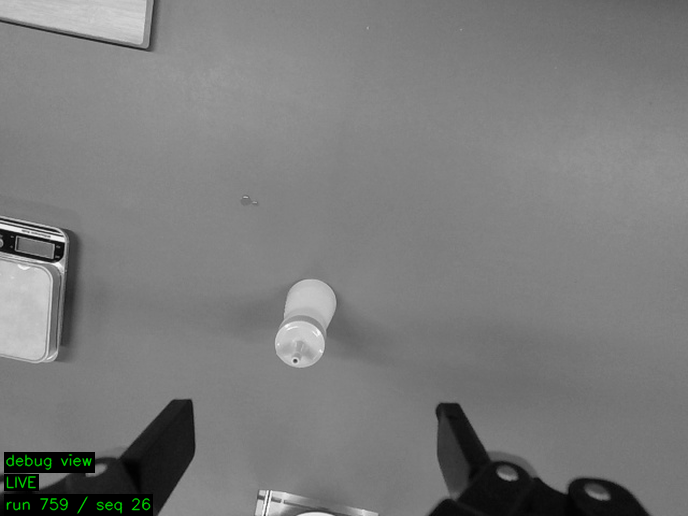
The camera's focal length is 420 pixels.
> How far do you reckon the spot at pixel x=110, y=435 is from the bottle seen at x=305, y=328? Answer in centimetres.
44.3
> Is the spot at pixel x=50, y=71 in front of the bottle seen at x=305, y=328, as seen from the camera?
No.
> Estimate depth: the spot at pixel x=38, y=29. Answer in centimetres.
54.4
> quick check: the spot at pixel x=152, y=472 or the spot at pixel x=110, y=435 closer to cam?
spot at pixel x=152, y=472
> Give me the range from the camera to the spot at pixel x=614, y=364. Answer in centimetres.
59.9
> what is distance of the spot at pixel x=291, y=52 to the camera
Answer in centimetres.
53.8
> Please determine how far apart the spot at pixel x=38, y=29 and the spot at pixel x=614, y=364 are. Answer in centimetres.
91.8
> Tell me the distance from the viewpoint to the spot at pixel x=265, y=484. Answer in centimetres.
65.7
